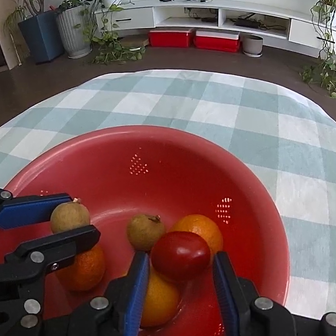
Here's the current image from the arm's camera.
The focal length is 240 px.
What distance separates the oranges seen at 159,298 from the camera? 0.127 m
How wide should I open the fingers to get around the tomato seen at 181,256? 0.032 m
Report the point-to-point distance between the oranges seen at 159,298 and the tomato seen at 181,256. 0.029 m
Let me know the depth of the tomato seen at 181,256. 0.123 m
